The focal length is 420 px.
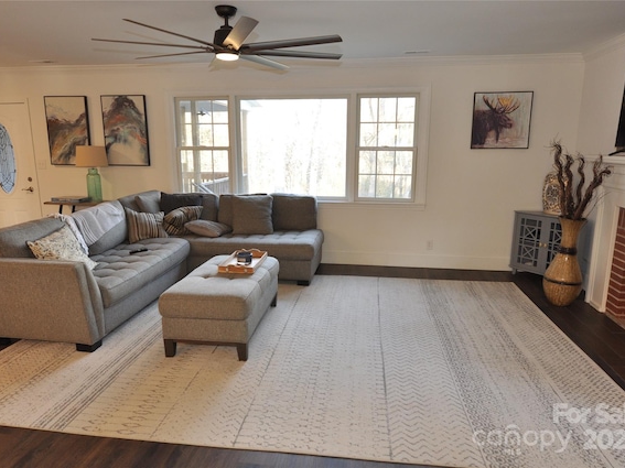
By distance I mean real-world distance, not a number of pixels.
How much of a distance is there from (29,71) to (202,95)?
7.70 ft

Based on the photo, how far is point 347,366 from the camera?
289 centimetres

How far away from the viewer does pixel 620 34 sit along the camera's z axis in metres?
3.69

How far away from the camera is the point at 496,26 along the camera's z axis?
3480mm

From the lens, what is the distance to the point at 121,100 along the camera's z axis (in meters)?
5.40

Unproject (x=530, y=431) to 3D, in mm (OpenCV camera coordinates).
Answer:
(1175, 1063, 2240)

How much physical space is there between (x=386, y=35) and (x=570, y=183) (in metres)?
2.15

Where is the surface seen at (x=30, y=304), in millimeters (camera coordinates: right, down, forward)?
(-2027, 506, 3000)

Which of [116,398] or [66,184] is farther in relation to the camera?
[66,184]

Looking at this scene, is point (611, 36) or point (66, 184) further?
point (66, 184)

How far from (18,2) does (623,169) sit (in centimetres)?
489

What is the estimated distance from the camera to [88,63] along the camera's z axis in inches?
203

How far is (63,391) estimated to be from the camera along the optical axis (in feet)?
8.52

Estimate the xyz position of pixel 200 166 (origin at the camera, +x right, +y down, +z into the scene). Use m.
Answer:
(-1.49, -0.89, 5.53)

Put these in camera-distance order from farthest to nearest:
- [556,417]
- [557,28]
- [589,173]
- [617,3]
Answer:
[589,173] > [557,28] > [617,3] > [556,417]

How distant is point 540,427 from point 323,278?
278cm

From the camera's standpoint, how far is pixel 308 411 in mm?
2406

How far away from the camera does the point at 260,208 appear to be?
490 centimetres

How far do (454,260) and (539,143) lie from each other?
1.65m

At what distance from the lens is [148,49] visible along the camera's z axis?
429cm

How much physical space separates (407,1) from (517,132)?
8.45 ft

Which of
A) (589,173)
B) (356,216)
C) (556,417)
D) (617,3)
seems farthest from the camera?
(356,216)

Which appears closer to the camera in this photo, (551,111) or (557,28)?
(557,28)
